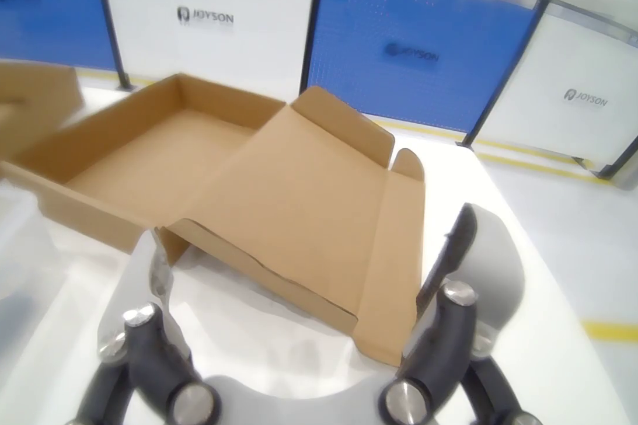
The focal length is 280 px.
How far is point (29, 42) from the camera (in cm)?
211.7
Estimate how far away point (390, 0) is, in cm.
179.6
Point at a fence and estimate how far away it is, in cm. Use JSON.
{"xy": [274, 11], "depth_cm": 188.9}
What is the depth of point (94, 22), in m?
1.99
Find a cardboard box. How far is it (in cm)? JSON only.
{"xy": [299, 202], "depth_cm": 33.1}
